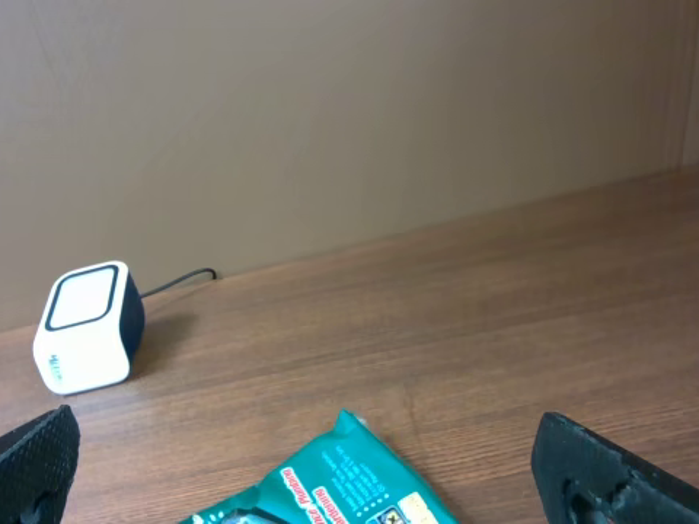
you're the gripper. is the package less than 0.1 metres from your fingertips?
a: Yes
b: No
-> b: No
